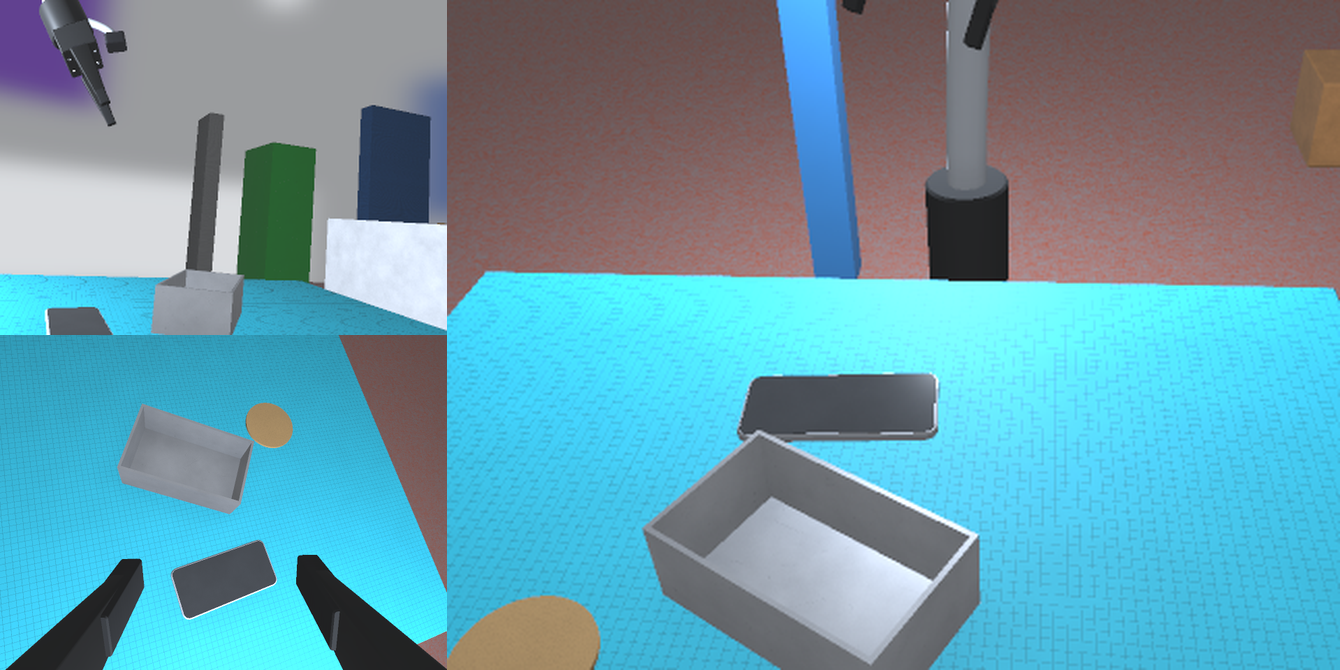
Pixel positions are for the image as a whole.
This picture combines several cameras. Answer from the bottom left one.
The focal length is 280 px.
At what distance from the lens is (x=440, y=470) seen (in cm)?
154.7

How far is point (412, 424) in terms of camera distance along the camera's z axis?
1.60 m

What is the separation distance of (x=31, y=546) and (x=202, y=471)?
27.2 cm

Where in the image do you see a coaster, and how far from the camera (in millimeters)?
(269, 425), 530 millimeters

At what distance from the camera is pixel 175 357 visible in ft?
1.73

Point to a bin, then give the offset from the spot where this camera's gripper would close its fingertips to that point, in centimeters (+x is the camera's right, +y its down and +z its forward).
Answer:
(185, 460), offset (-6.2, -10.2, 34.9)

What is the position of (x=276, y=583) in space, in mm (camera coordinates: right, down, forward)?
(87, 132, 452)

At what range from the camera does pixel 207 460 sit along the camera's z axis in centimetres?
48.1

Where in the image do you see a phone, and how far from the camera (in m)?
[222, 578], 0.427 m

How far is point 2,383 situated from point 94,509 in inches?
9.86

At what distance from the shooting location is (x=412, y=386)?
66.41 inches

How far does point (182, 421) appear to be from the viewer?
1.404 feet

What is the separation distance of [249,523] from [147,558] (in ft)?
0.56

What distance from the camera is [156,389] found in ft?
1.64

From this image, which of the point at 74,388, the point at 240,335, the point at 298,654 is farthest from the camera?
the point at 240,335

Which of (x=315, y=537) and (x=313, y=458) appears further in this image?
(x=313, y=458)

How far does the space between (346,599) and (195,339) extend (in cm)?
59.1

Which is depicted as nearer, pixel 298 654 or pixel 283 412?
pixel 298 654

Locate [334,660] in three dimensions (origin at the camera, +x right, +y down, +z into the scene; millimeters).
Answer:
(176, 250, 440)

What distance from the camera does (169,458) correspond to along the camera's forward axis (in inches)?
18.36
